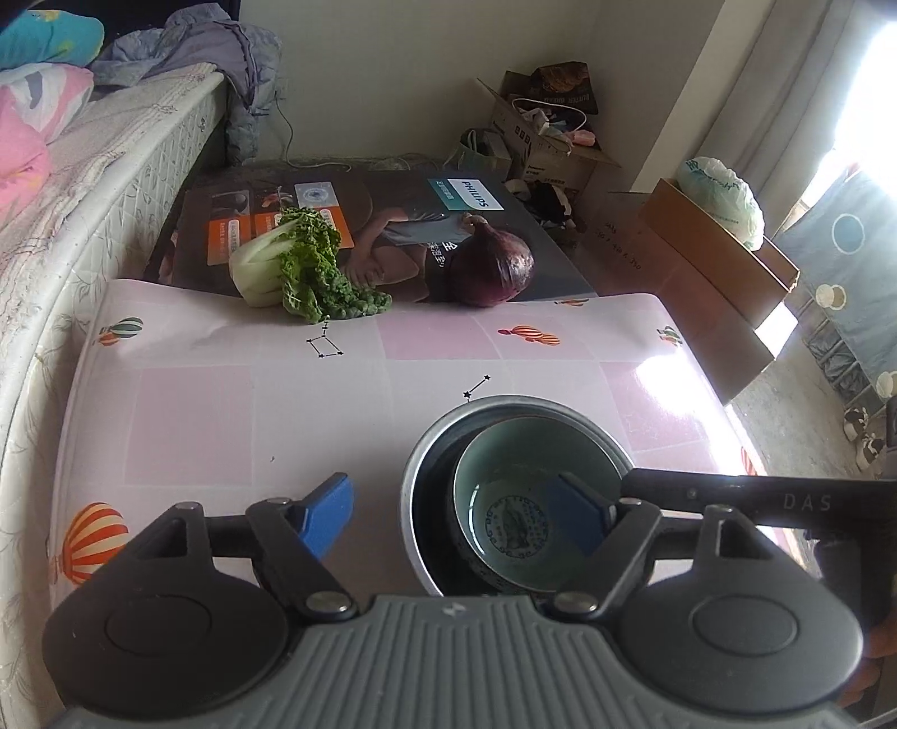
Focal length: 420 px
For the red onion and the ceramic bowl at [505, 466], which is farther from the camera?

red onion

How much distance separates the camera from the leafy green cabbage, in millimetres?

365

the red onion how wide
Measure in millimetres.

88

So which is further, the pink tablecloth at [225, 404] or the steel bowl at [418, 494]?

pink tablecloth

